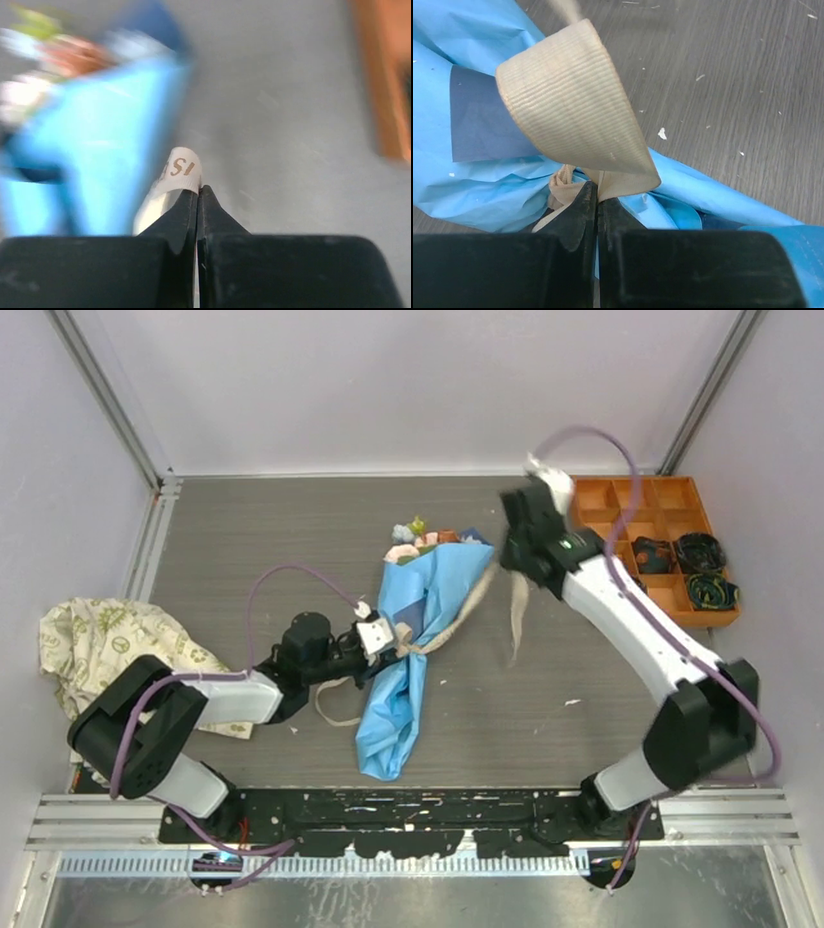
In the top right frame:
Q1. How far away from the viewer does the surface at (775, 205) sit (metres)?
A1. 0.21 metres

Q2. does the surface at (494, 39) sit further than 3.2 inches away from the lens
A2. yes

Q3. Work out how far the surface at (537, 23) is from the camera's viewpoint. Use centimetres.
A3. 29 centimetres

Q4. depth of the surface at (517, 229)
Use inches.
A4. 7 inches

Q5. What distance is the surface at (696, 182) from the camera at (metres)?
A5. 0.16 metres

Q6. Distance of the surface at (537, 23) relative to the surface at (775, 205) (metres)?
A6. 0.28 metres

